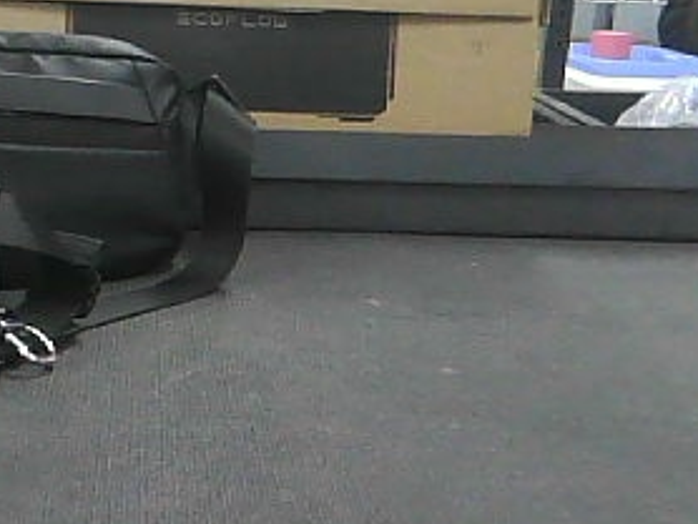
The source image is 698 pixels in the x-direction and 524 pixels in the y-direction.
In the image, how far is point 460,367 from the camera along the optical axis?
0.662 m

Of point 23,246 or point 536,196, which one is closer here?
point 23,246

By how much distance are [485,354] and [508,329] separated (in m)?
0.046

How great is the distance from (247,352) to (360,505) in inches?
6.94

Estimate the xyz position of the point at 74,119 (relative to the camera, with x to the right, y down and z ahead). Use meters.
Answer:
(-0.164, -0.086, 0.732)

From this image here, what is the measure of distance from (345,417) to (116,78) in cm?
28.5

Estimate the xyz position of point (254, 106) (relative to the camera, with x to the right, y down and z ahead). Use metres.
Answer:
(-0.067, -0.112, 0.890)

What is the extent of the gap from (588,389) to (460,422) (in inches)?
3.43

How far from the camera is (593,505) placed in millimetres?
523

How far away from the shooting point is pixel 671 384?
66.6cm

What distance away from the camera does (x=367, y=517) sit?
0.495 m

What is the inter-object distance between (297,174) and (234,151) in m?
0.126

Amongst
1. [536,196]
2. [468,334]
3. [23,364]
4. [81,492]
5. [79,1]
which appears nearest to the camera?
[81,492]

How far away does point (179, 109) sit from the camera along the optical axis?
2.526 ft

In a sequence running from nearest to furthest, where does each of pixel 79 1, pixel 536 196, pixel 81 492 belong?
1. pixel 81 492
2. pixel 79 1
3. pixel 536 196

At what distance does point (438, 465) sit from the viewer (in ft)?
1.788

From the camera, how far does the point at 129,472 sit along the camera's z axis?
51.3cm

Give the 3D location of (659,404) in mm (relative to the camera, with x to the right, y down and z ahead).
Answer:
(149, 70, 636)

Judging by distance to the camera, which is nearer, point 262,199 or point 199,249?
point 199,249

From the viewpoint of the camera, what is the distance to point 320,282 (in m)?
0.791

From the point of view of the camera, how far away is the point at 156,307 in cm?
71.8

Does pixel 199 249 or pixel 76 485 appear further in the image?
pixel 199 249

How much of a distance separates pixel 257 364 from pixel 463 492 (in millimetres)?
158
